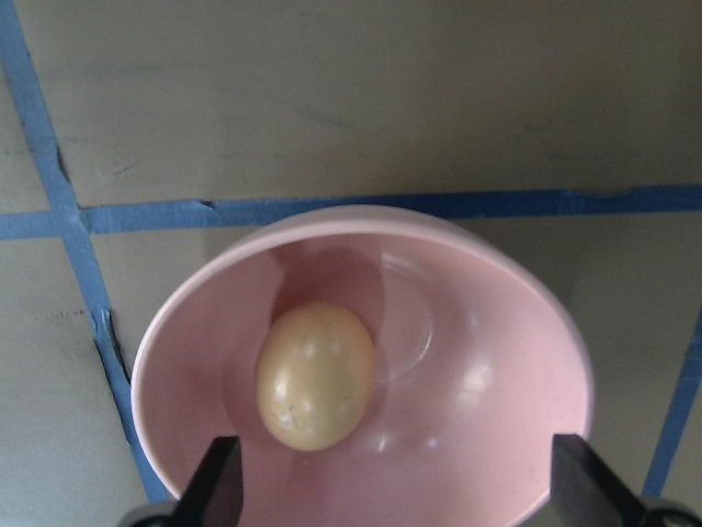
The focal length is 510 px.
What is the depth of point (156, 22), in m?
0.150
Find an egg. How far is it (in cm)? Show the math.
Pixel: (315, 362)
Edge pixels: (315, 301), (315, 449)
Span in pixels = 449 - 301 = 148 px
True span ≈ 5.3 cm
Depth = focal length * true span / span in pixels = 510 * 5.3 / 148 = 18.3 cm
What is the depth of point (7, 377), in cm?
21.4
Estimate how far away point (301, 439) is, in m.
0.176
